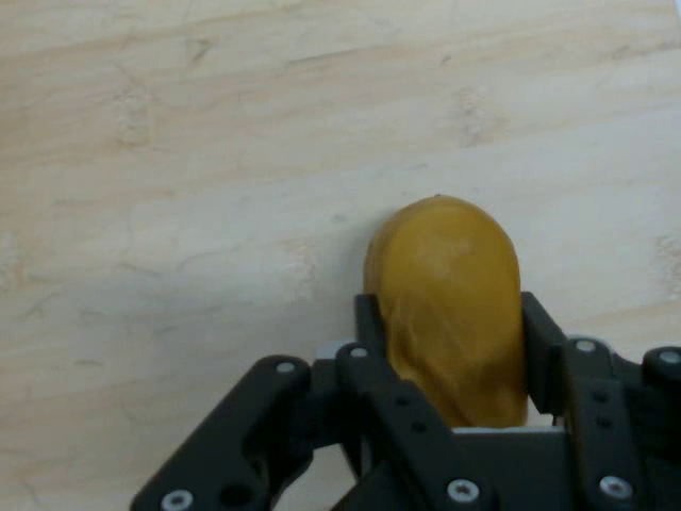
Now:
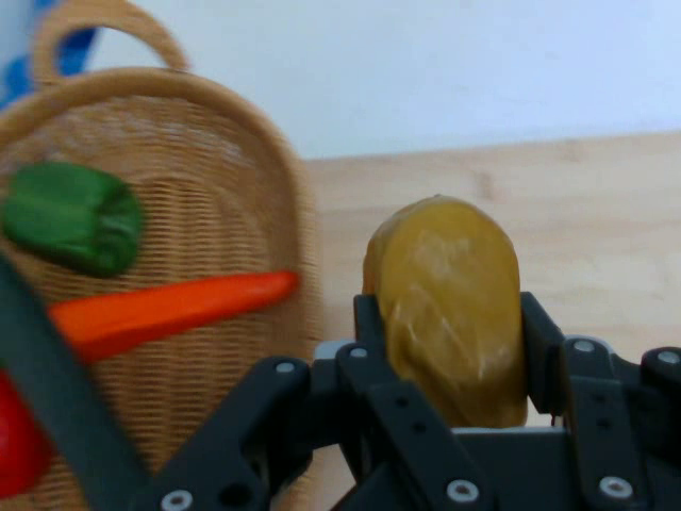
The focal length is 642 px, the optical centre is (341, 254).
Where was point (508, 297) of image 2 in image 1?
moved
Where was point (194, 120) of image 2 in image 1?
out of view
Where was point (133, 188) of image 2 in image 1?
out of view
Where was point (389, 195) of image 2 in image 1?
out of view
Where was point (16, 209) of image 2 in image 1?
out of view
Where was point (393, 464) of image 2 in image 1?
on the gripper
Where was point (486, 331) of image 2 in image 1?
moved
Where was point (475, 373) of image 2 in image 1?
moved
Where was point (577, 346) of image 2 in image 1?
on the gripper
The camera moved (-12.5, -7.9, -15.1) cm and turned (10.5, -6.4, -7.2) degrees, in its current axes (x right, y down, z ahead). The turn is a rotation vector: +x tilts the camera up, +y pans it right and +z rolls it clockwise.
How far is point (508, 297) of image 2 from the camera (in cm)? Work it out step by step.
Same point in image 1: it moved, so can't triangulate
Depth by eye ~ 17.7 cm
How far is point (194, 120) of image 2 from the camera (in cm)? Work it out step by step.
Same point in image 1: out of view, so can't triangulate
Depth by eye ~ 46.1 cm
